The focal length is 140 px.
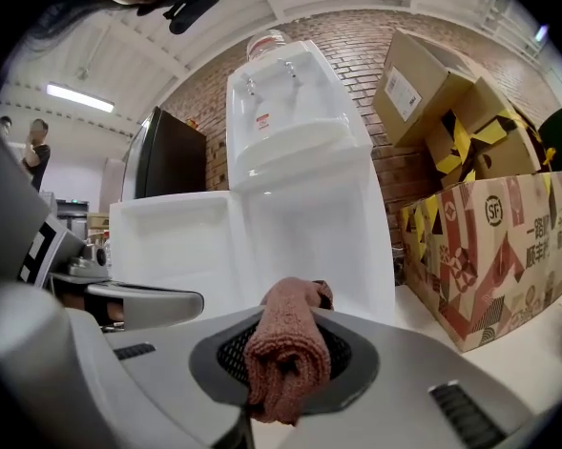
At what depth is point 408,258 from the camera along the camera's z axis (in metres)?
0.405

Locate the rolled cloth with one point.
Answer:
(286, 352)

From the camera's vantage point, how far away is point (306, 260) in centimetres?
43.9

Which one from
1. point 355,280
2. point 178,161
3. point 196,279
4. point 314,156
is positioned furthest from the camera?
point 178,161

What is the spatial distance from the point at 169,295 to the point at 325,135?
30.5 cm

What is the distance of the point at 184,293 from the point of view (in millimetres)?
126

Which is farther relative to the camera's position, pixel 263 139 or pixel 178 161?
pixel 178 161

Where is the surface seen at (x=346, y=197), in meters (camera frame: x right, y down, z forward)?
(0.189, -0.078, 0.389)

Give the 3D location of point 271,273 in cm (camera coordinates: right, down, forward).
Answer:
(-2.3, 11.7, 33.5)

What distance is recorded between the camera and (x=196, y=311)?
0.128m

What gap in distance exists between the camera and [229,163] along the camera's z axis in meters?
0.310

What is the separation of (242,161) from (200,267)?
0.816 feet

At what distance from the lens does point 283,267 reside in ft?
1.295

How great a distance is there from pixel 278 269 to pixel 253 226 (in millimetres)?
134

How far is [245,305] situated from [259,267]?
9.1cm

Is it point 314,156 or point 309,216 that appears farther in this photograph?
point 309,216

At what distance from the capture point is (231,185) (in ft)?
1.001

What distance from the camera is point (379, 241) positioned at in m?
0.225
